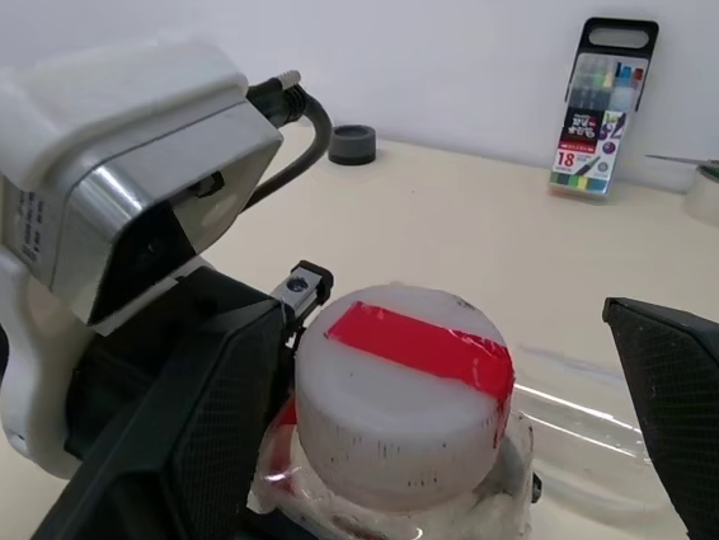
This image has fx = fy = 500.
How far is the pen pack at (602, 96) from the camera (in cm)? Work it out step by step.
Actual size ≈ 20.3 cm
Edge pixels: (578, 192), (623, 19)
Size in the image = √((623 − 578)² + (192 − 19)²) = 179 px
Distance = focal length × actual size / size in the image = 500 × 20.3 / 179 = 56.7 cm
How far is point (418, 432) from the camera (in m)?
0.086
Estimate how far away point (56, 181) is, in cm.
7.5
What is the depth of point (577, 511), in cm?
23.3
